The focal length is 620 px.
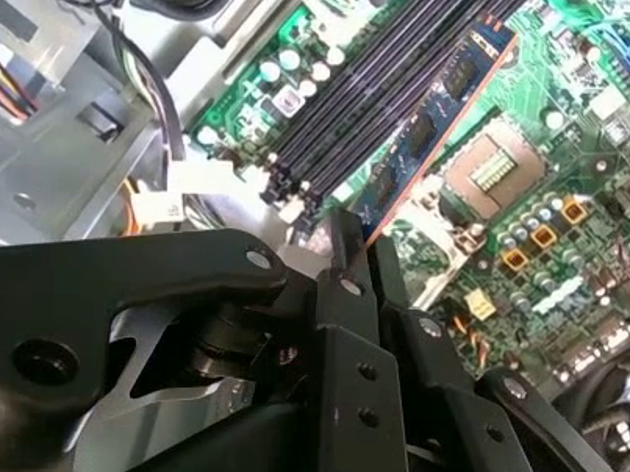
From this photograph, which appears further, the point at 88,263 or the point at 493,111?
the point at 493,111

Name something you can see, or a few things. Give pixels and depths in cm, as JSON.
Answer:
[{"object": "ram", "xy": [432, 128], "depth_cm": 16.6}]

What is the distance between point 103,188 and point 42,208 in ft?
0.08

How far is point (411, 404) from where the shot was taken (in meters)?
0.10

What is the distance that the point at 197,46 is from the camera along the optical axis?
276 mm

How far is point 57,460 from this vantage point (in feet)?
0.22

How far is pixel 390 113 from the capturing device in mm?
280

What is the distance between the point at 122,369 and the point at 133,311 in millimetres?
12

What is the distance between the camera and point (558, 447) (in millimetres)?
101

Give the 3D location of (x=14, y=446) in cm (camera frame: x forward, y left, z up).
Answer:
(6.4, 3.2, -2.2)

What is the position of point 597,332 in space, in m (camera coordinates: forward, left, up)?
(0.341, -0.159, -0.054)

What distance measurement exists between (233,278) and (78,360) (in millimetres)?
38

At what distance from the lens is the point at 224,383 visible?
0.11 meters

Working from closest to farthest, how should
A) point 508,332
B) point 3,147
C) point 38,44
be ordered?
point 3,147
point 38,44
point 508,332

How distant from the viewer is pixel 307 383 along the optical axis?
9.2cm

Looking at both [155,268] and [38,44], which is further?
[38,44]

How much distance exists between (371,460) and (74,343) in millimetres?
38

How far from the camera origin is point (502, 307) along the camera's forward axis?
332mm
